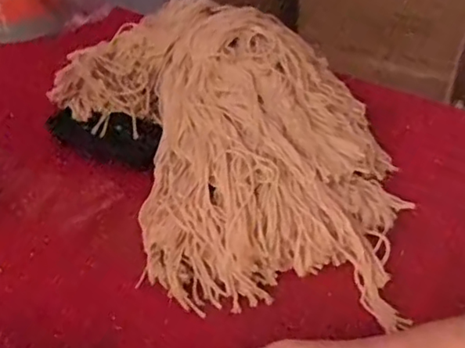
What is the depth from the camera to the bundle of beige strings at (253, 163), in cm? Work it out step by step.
Opposite edges: (211, 1), (387, 332)
Real span across the line of sight ~ 31.2 cm
Span in the image = sqrt((387 - 211)**2 + (332 - 1)**2) = 375 px
Focal length ~ 600 px
Depth = focal length * real span / span in the image = 600 * 31.2 / 375 = 49.9 cm
